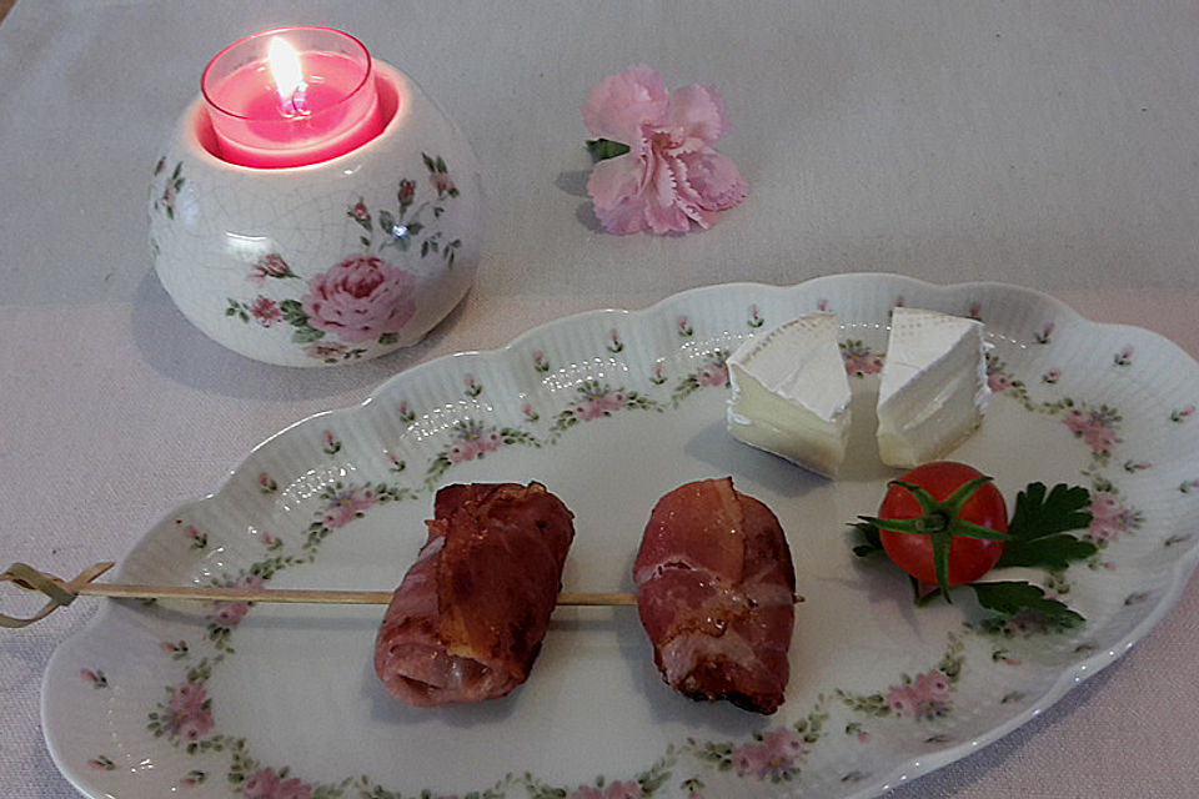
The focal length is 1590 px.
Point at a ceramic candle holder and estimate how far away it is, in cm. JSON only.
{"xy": [320, 237], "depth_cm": 36.4}
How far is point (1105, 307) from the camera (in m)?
0.40
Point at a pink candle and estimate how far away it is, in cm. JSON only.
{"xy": [291, 98], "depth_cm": 38.0}
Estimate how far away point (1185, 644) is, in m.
0.33
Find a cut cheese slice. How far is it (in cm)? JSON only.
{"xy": [792, 393], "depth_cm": 34.9}
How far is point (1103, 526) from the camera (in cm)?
34.1
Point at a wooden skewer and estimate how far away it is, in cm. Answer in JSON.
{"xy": [304, 593], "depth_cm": 33.5}
